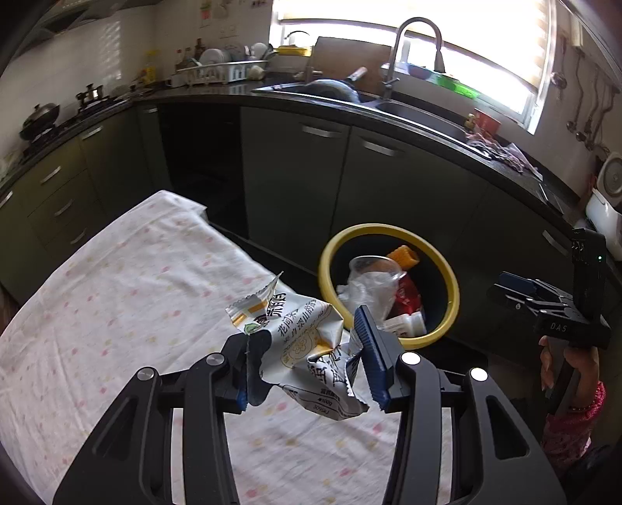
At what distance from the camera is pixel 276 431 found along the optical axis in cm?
15.8

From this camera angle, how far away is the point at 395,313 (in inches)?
14.39

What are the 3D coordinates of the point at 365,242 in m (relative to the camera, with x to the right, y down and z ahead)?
(0.101, -0.025, 0.422)

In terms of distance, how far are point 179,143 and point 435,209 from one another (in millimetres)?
1128

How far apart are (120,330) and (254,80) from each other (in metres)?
1.233

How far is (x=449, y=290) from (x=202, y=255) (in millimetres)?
374

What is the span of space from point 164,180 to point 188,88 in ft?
1.936

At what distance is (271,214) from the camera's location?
96.7cm

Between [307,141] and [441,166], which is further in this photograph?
[307,141]

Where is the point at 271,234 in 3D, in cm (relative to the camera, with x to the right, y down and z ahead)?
(-16.5, -9.7, 105.2)

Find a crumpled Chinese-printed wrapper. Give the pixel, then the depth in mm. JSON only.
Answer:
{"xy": [299, 346], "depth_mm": 105}

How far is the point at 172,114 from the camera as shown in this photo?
830 mm

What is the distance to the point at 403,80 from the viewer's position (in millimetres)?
800

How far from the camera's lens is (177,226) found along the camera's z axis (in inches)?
11.67

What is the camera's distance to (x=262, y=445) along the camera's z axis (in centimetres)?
14.8

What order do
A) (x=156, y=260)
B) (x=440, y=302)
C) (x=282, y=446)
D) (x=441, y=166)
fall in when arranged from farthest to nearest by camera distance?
(x=441, y=166), (x=440, y=302), (x=156, y=260), (x=282, y=446)

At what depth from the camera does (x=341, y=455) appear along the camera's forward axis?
14.6 centimetres
